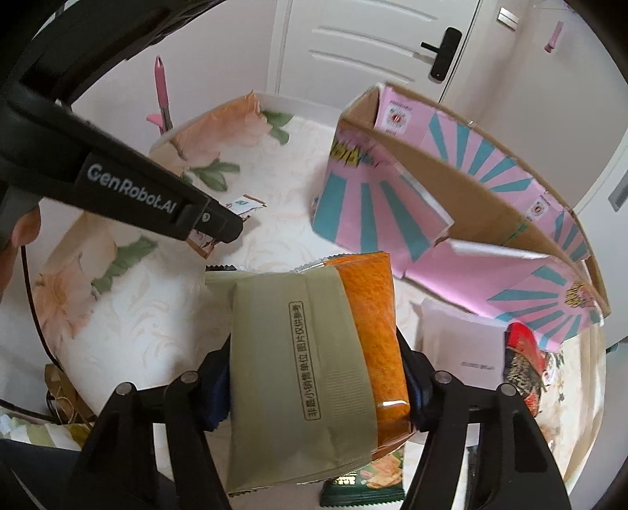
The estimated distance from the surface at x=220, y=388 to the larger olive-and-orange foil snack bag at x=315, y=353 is 1.5 inches.
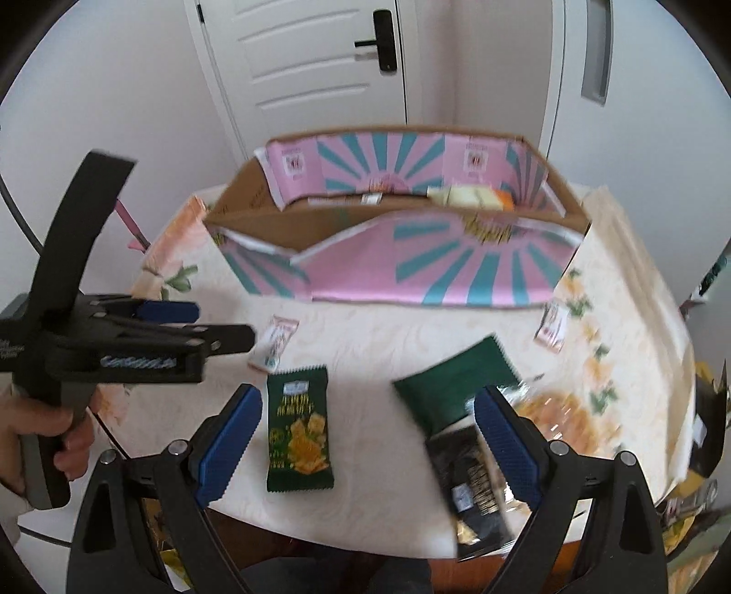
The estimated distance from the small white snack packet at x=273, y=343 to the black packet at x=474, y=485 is 8.0 inches.
